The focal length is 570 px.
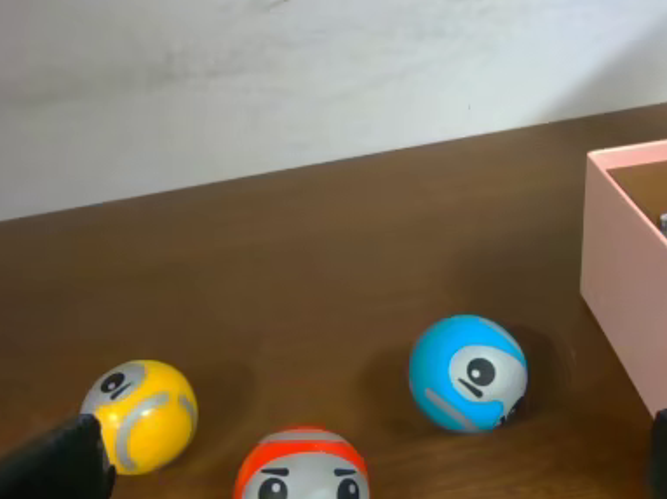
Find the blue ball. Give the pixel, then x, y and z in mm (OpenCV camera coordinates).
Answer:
(467, 371), at (63, 57, 259)

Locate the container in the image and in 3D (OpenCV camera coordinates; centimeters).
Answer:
(660, 277), at (14.9, 1.3, 24.4)

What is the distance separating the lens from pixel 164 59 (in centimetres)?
56.3

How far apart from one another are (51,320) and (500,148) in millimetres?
434

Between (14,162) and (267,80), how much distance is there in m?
0.280

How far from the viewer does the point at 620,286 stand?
0.954 ft

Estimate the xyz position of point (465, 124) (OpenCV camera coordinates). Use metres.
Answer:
(0.143, -0.135, 0.596)

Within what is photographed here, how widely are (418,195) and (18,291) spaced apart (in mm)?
361

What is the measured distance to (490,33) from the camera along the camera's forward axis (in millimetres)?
547

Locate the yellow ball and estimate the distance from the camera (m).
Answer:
(141,412), 0.285 m

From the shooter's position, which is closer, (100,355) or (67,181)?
(100,355)

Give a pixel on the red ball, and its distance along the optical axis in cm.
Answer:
[302, 489], 22.3 cm

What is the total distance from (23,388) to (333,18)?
0.406 m

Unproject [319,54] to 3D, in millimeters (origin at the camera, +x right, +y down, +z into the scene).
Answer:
(-13, -193, 560)

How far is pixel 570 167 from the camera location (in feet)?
1.655

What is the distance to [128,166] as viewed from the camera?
2.032 feet

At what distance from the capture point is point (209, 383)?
0.367m

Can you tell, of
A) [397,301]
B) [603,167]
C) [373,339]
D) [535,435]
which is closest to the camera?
[535,435]

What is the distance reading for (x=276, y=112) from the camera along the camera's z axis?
1.936 ft

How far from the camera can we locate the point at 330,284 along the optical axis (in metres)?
0.429
